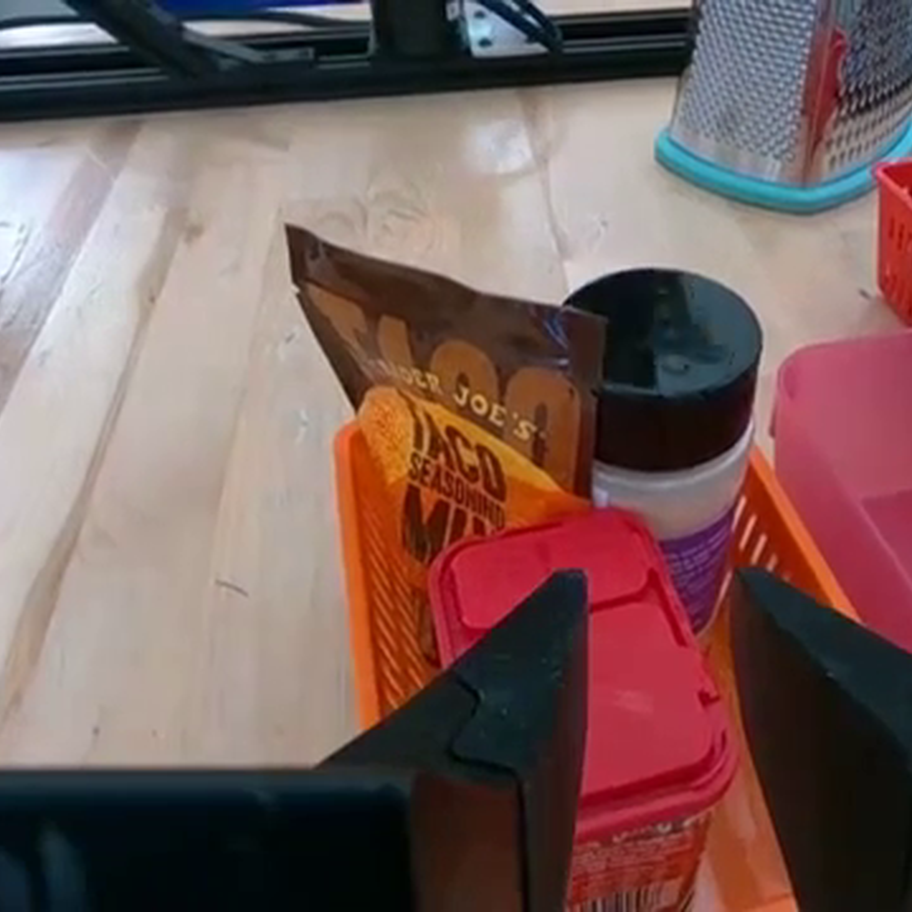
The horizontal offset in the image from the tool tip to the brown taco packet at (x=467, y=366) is 3.3cm left.
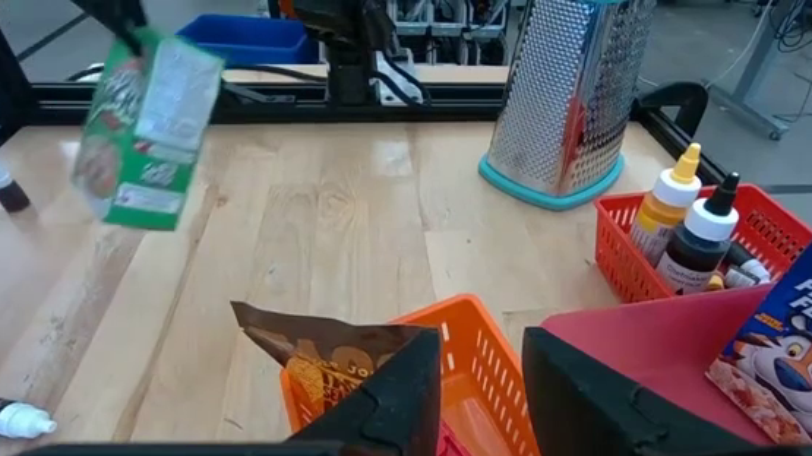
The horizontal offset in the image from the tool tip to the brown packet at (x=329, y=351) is 5.1cm left.
